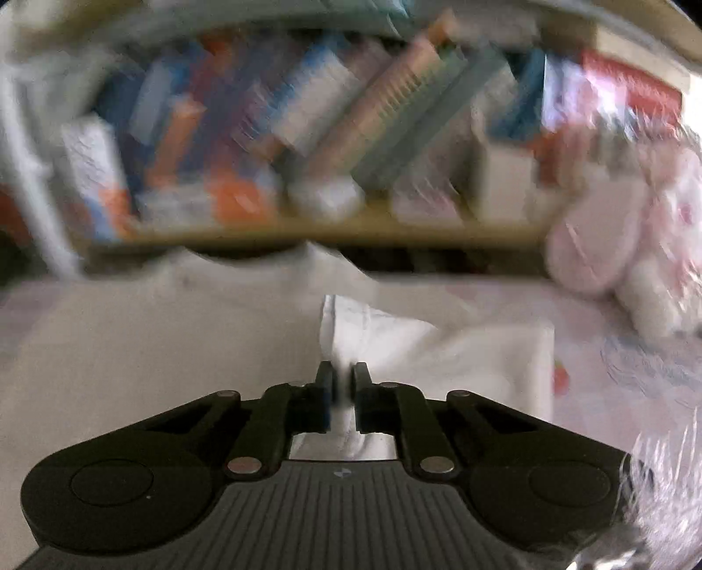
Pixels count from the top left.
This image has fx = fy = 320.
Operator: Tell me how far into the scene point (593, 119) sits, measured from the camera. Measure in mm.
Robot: Looks like 227 mm.
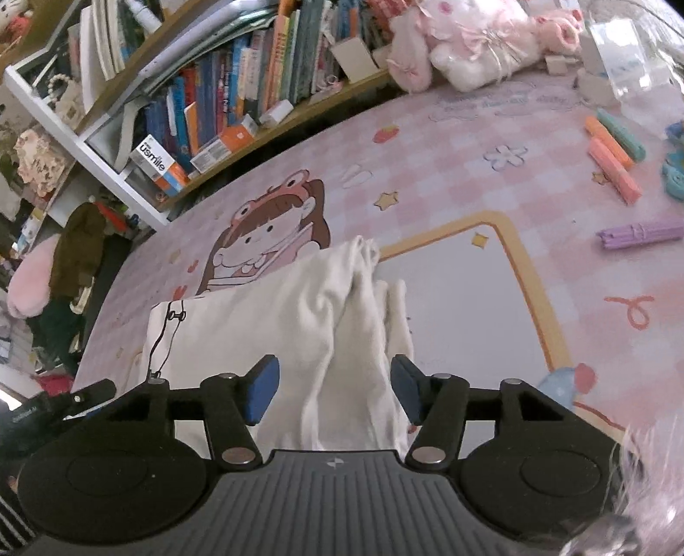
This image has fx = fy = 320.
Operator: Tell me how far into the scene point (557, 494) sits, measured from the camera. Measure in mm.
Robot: Looks like 37 mm.
